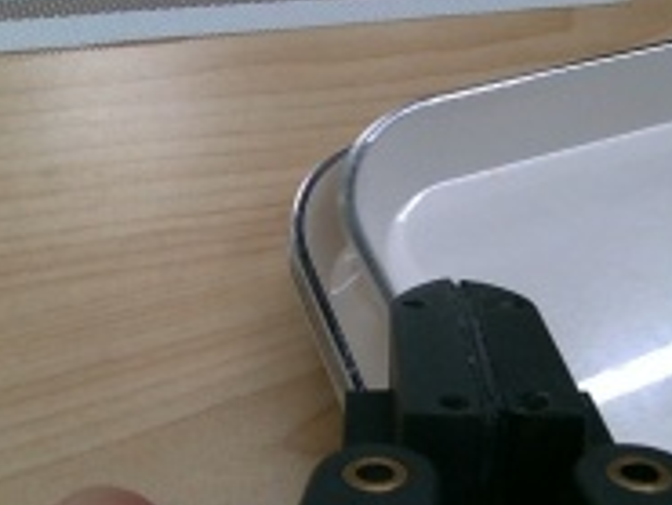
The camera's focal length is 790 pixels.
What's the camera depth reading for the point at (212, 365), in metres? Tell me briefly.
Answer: Roughly 0.150 meters from the viewpoint.
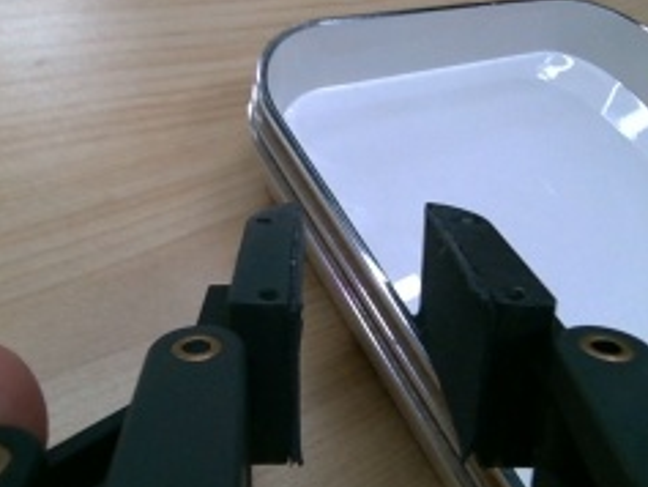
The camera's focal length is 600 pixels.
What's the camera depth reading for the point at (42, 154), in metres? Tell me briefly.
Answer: Roughly 0.147 meters from the viewpoint.
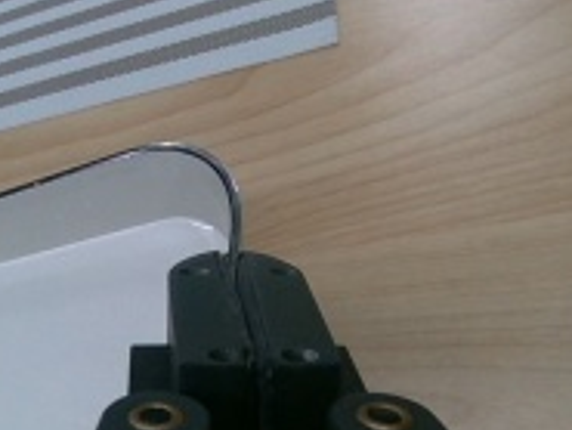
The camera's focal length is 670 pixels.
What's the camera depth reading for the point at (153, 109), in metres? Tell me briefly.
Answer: Roughly 0.240 meters from the viewpoint.
